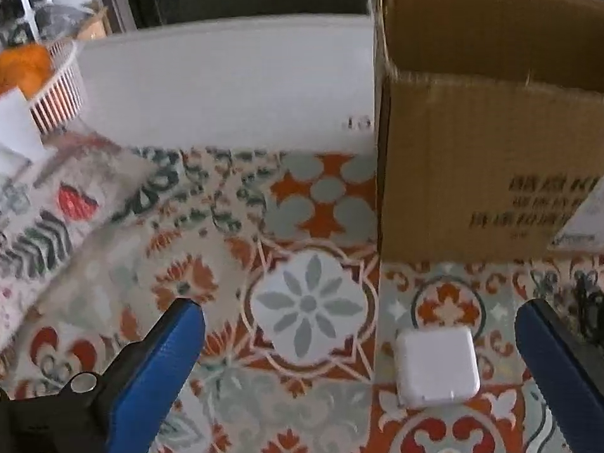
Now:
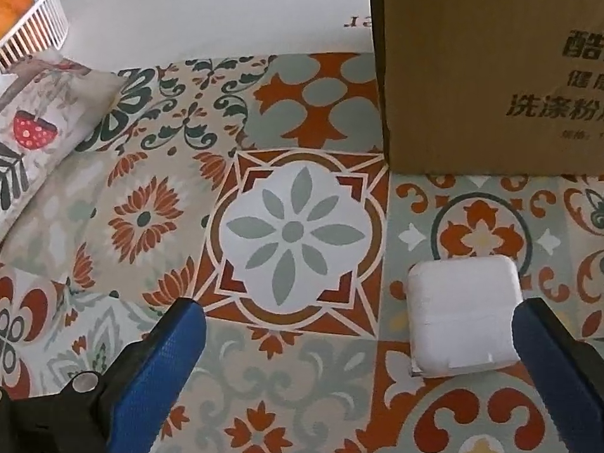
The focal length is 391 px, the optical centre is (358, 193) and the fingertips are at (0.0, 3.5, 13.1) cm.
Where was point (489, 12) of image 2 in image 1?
[457, 167]
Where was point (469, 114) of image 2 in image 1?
[440, 225]
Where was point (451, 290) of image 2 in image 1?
[425, 348]
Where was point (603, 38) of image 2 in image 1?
[537, 177]
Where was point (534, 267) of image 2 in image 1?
[486, 331]
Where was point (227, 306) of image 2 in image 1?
[260, 359]
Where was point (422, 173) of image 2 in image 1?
[405, 261]
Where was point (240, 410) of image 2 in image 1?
[272, 435]
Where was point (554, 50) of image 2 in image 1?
[503, 187]
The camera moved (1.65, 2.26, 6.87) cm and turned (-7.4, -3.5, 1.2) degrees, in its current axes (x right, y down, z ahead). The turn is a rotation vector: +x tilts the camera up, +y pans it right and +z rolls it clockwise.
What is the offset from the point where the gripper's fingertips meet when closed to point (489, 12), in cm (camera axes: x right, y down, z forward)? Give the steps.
In image 1: (457, 167)
Lens distortion: too large to triangulate
Depth by eye ~ 11.8 cm
Right of the camera ~ 4.5 cm
Down from the camera ~ -6.2 cm
From the fingertips = (right, down, depth) - fingertips = (4.5, -6.2, 11.8) - (0.0, 3.5, 13.1) = (4.5, -9.7, -1.3) cm
Is that point where the fingertips would close? no
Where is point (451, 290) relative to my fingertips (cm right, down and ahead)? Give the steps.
In image 1: (425, 348)
Lens distortion: small
With the camera's turn undone = (425, 348) rotated by (7.4, 3.5, -1.2) degrees = (449, 292)
Shift in x = 449 - 451 = -2 px, too small to triangulate
Depth by eye ~ 14.1 cm
Right of the camera ~ 3.5 cm
Down from the camera ~ 3.7 cm
From the fingertips = (right, down, depth) - fingertips = (3.5, 3.7, 14.1) - (0.0, 3.5, 13.1) = (3.5, 0.2, 1.0) cm
Is that point where the fingertips would close? maybe
